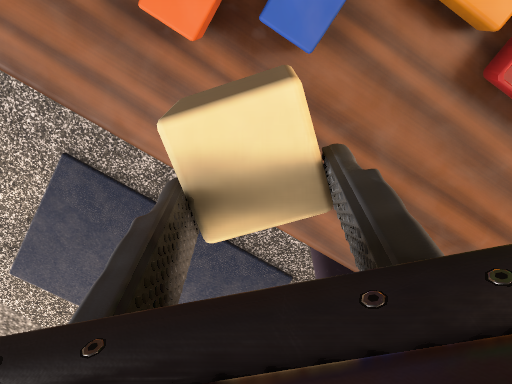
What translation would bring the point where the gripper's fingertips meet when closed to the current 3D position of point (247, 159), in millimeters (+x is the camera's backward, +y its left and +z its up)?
(26, 5, 10)

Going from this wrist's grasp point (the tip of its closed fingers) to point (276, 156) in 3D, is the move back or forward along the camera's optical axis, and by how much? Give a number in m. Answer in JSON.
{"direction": "back", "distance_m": 0.026}

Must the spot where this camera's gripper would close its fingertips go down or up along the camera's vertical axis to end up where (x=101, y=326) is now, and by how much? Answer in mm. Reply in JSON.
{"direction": "down", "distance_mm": 29}

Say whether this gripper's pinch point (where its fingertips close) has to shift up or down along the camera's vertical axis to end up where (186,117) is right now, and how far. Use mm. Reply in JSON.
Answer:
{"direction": "up", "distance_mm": 26}

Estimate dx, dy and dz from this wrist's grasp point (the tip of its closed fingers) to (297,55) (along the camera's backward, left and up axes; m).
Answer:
(-0.238, -0.043, 0.143)

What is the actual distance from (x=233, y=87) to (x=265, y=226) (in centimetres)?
6.2

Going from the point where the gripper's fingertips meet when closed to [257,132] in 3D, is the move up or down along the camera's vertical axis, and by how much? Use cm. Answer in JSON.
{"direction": "up", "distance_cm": 2.0}

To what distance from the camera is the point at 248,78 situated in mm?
184

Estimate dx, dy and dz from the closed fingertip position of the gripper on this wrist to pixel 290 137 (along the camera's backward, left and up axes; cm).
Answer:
(3.0, -1.2, 1.8)

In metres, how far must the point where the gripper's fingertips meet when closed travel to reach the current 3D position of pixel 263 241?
1.16

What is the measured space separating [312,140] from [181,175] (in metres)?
0.06

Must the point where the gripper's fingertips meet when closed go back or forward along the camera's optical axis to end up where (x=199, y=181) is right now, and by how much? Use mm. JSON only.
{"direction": "back", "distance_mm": 22}

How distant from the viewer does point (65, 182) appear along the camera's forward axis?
1.24 m

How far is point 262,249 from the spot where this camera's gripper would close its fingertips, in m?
1.18

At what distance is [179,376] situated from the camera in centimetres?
6.1

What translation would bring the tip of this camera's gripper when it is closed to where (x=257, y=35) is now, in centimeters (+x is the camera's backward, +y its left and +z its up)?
(-23.1, 0.0, 16.1)

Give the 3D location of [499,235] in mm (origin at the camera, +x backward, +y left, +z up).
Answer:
(-508, -312, -56)

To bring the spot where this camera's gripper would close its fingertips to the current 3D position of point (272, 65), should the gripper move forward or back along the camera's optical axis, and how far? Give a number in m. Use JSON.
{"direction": "forward", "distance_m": 0.243}

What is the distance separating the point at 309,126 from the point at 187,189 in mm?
56

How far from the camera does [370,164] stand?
0.47 meters
